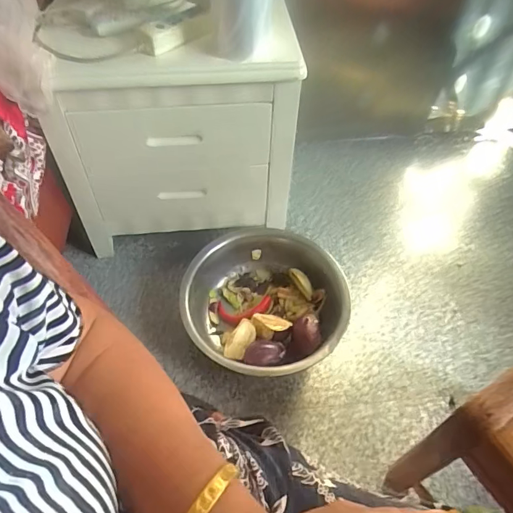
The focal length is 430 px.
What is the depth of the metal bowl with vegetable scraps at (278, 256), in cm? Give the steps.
Opposite edges: (178, 302), (351, 302)
Physical size: about 36.9 cm
Size in pixels = 351 - 178 = 173 px
Depth = focal length * physical size / size in pixels = 430 * 36.9 / 173 = 91.7 cm
